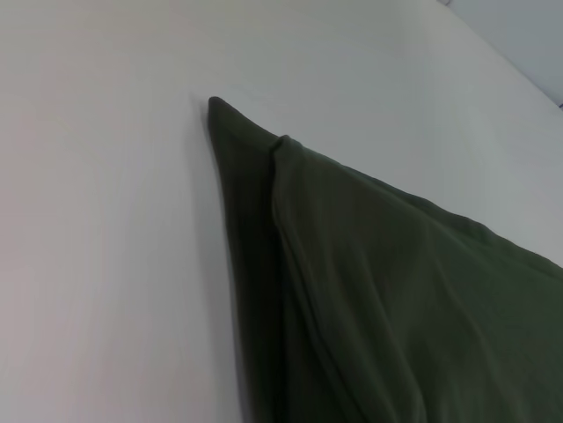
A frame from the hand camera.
Input: Between the spot at pixel 54,407 and the shirt at 353,264, what's the distance?
1: 17.2 centimetres
2: 8.2 centimetres
Output: 1
Input: Of the shirt at 353,264 and the spot at pixel 71,391, which has the smaller depth?
1: the spot at pixel 71,391
2: the shirt at 353,264
Output: 1
Input: Roughly how far is the spot at pixel 198,86 from the spot at pixel 392,212 in the actual scene?
1: 8.7 centimetres
2: 25.9 centimetres
3: 15.0 centimetres
Output: 3
Input: Under 14 centimetres from the camera, the spot at pixel 285,314?
1: Yes
2: No
Output: 2
Input: Tell me the distance between the camera and the spot at pixel 407,184.
1: 337.5 centimetres
2: 81.6 centimetres
3: 40.1 centimetres
4: 165.9 centimetres
Output: 3
Input: Of the spot at pixel 392,212 and the spot at pixel 198,86, which has the smaller depth?
1: the spot at pixel 392,212
2: the spot at pixel 198,86
Output: 2
Input: Say the depth of the spot at pixel 84,262.
1: 37.0 centimetres
2: 19.1 centimetres
Output: 2
Input: From where this photo was taken, how far away is the spot at pixel 54,407?
1: 7.8 centimetres
2: 31.6 centimetres
3: 15.7 centimetres
4: 63.4 centimetres
Output: 3
